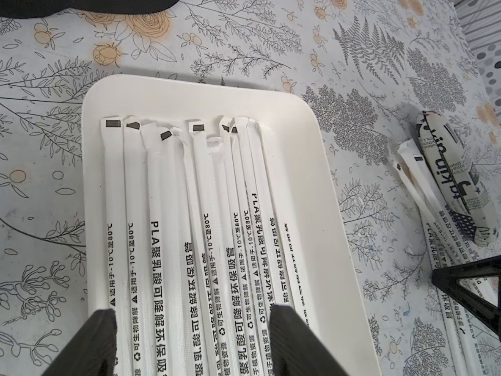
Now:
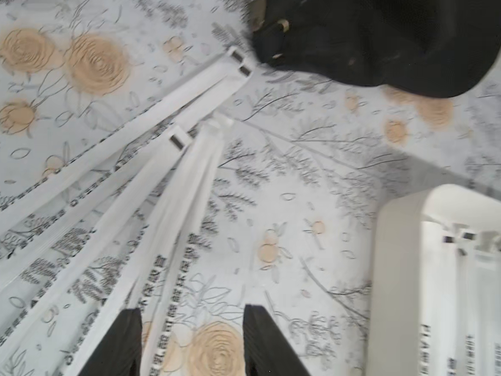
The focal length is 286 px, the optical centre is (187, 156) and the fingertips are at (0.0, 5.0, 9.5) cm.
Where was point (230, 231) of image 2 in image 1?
out of view
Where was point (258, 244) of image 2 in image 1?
out of view
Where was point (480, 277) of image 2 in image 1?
[213, 160]
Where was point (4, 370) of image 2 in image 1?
out of view
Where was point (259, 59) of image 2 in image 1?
out of view
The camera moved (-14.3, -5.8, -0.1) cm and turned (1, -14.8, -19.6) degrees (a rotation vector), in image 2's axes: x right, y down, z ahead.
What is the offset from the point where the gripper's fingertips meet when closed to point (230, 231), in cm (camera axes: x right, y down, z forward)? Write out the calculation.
In image 1: out of view, so can't triangulate
Depth ≈ 17.8 cm
Right of the camera ≈ 2.7 cm
Down from the camera ≈ 4.4 cm
From the fingertips = (right, down, depth) − fingertips = (2.7, 4.4, 17.8) − (0.0, 5.0, 9.5) = (2.7, -0.6, 8.3) cm
Between the fingers? no
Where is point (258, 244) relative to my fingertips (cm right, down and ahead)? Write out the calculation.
In image 1: out of view, so can't triangulate
Depth ≈ 18.1 cm
Right of the camera ≈ 4.5 cm
Down from the camera ≈ 5.2 cm
From the fingertips = (right, down, depth) − fingertips = (4.5, 5.2, 18.1) − (0.0, 5.0, 9.5) = (4.5, 0.2, 8.6) cm
Between the fingers? no
